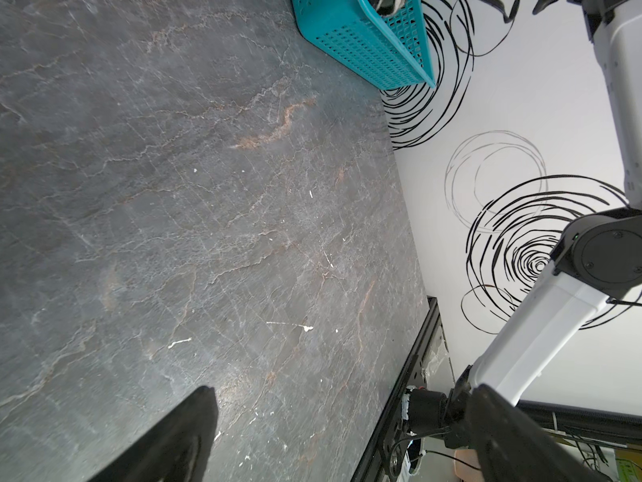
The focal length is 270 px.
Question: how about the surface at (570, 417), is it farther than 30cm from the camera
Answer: yep

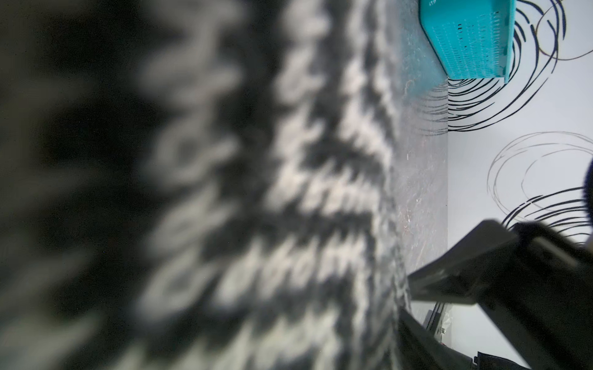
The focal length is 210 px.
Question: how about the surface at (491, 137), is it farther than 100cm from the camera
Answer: nope

